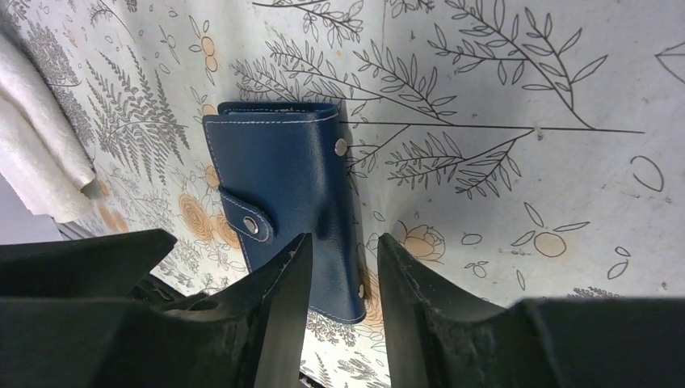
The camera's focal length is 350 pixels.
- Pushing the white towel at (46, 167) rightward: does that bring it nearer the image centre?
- Yes.
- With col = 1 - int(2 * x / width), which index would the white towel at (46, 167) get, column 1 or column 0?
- Column 1.
